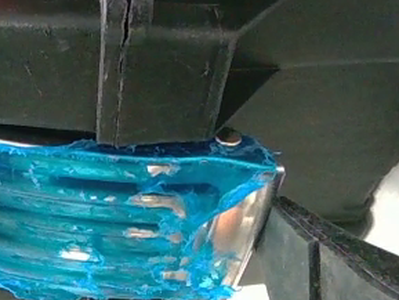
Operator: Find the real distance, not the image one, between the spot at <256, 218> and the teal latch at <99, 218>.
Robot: Straight line: 3.9 centimeters.
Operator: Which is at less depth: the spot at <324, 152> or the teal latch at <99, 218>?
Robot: Going with the teal latch at <99, 218>.
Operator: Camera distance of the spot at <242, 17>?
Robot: Maybe 11.3 centimeters.
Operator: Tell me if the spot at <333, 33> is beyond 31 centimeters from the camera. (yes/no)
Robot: no
